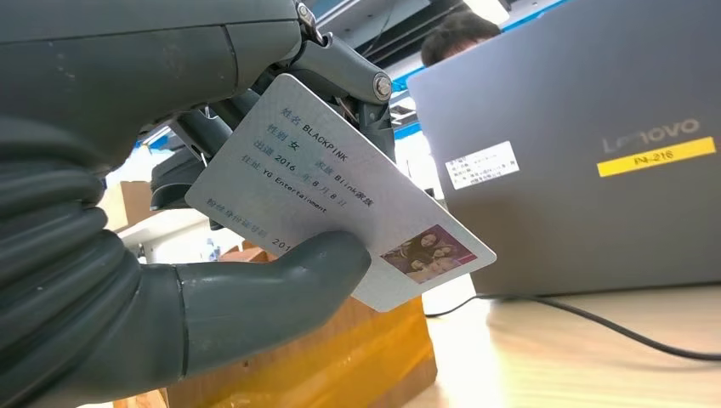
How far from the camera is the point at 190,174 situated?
764 mm

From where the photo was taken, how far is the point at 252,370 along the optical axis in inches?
6.77

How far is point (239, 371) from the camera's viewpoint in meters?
0.17
